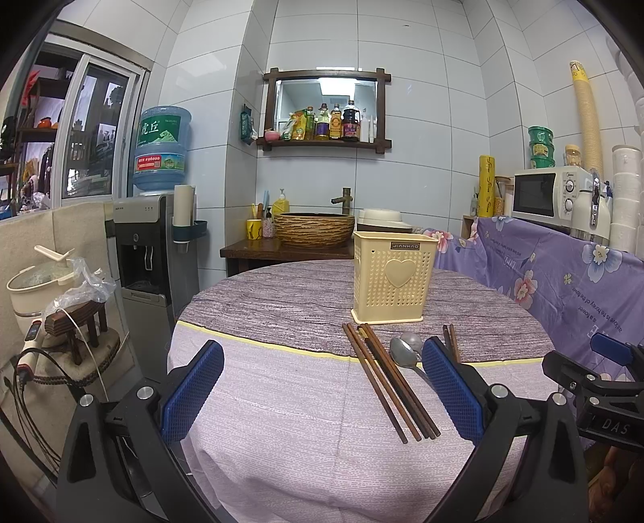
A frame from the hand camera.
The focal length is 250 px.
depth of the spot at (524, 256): 73.4 centimeters
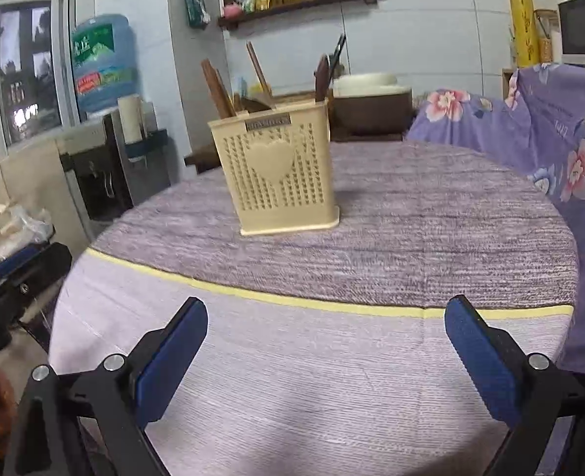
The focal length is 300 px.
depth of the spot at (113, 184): 99.4 centimeters
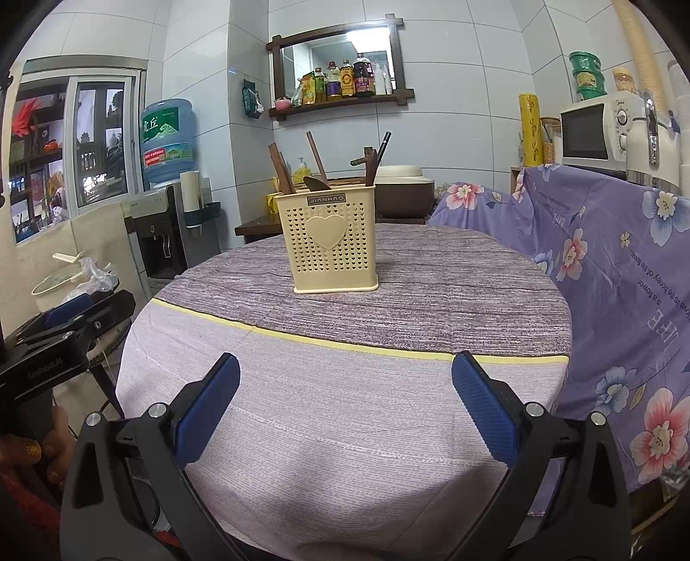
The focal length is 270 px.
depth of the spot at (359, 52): 102.7 centimeters
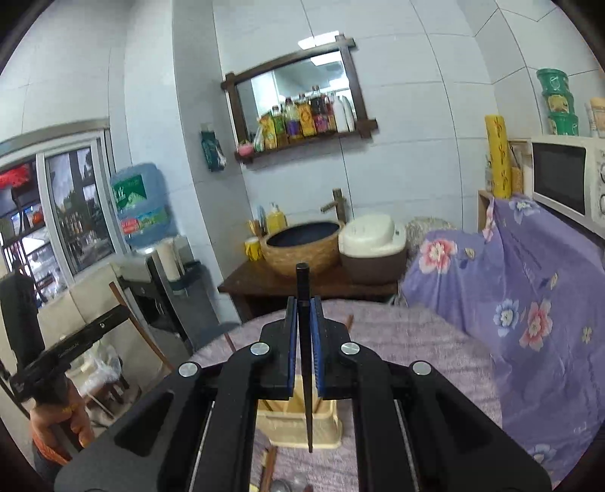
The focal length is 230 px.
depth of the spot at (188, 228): 104.1 centimeters
